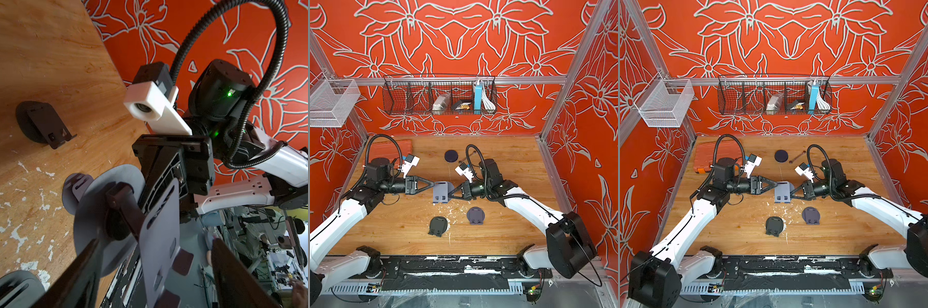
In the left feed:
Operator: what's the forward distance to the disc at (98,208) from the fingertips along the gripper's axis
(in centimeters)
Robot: 3.6 centimeters more.
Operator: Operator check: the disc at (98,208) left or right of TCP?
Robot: Left, as far as I can tell.
